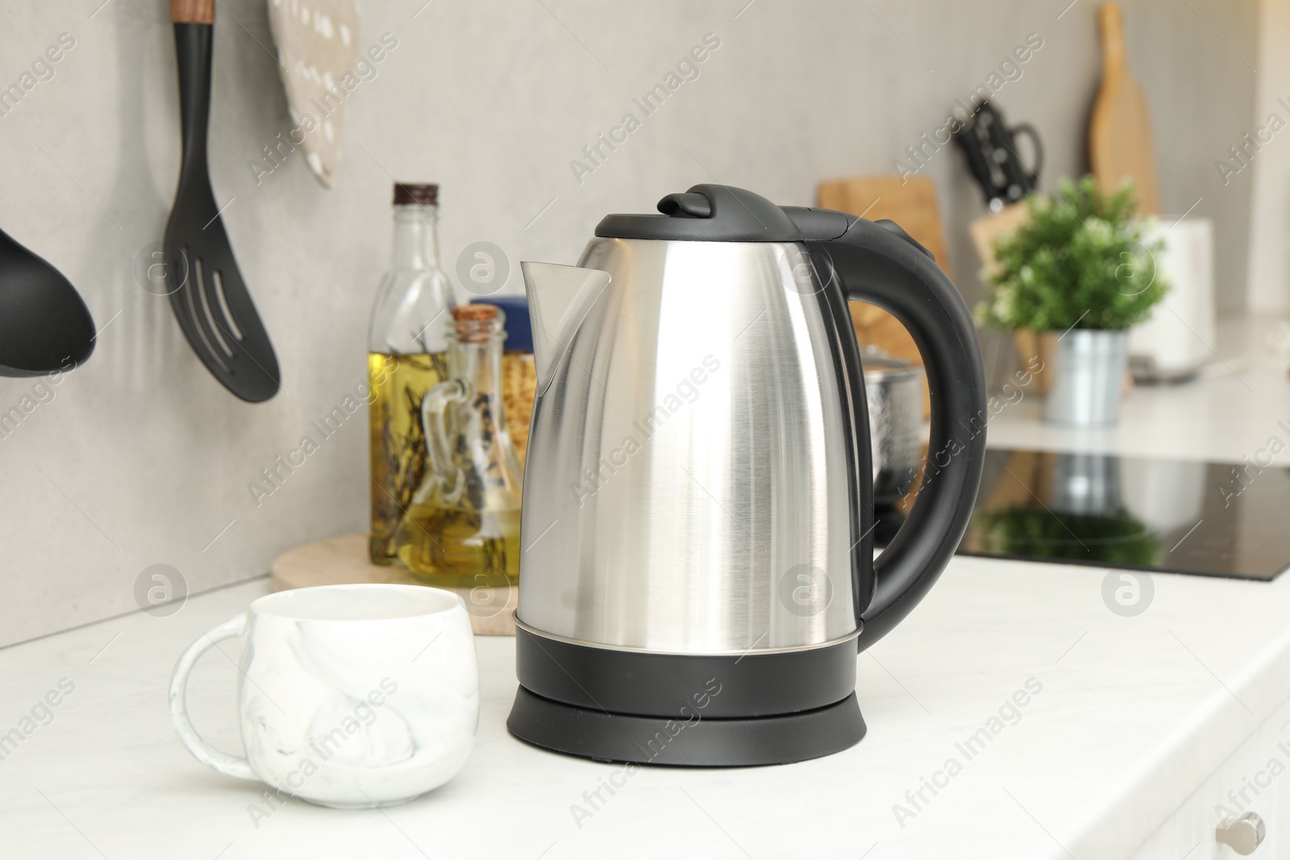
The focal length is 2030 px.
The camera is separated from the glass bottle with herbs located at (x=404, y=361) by 1118 millimetres.
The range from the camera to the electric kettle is 817 millimetres.
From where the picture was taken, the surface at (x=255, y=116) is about 1108 millimetres away.
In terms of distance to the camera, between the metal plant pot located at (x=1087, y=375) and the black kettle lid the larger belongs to the metal plant pot.
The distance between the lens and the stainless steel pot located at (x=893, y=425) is 1254 millimetres.
